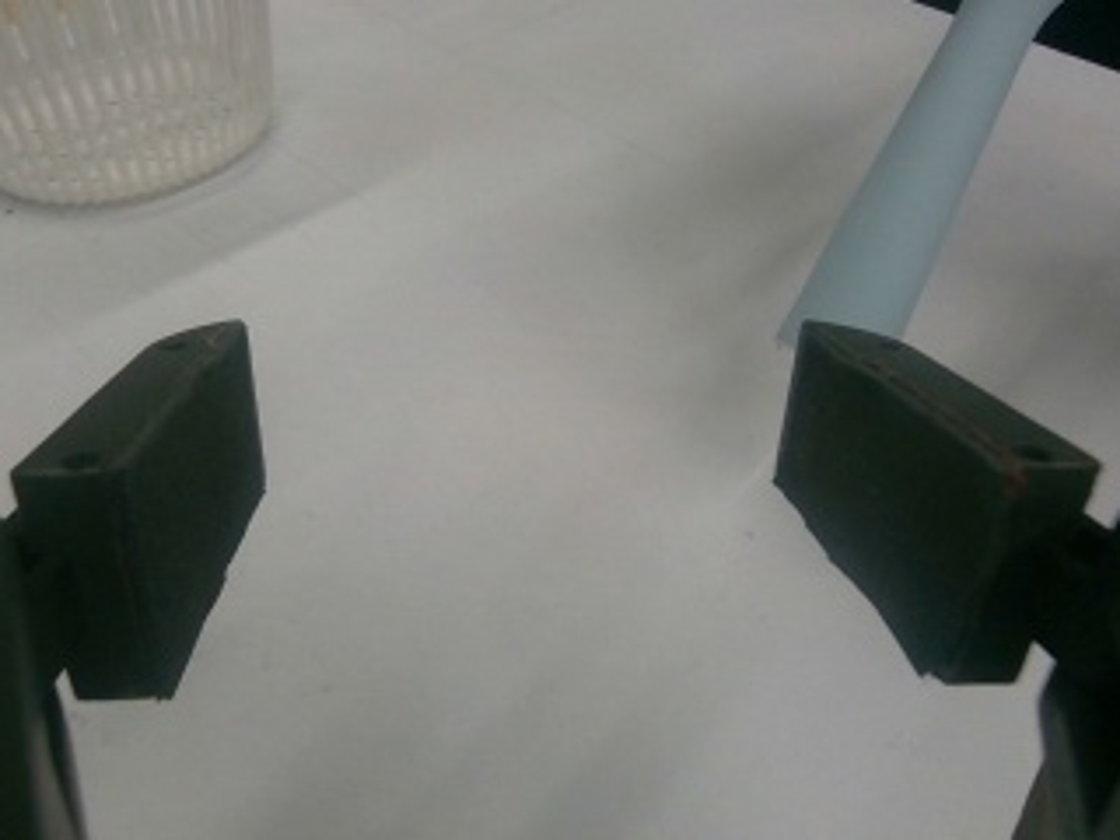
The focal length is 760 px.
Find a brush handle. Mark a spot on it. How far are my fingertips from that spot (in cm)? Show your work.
Where the fingertips would meet: pixel (517, 387), depth ≈ 10.8 cm
Brush handle: pixel (936, 159), depth ≈ 19.3 cm
Forward = object depth - fingertip depth = 19.3 - 10.8 = 8.5 cm
Right of the fingertips ≈ 11.1 cm
Down from the fingertips ≈ -6.2 cm
Straight-line distance = sqrt(forward^2 + right^2 + down^2) = sqrt(8.5^2 + 11.1^2 + (-6.2)^2) = 15.3 cm
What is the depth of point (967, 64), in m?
0.197
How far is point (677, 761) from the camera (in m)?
0.180
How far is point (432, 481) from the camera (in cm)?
22.3
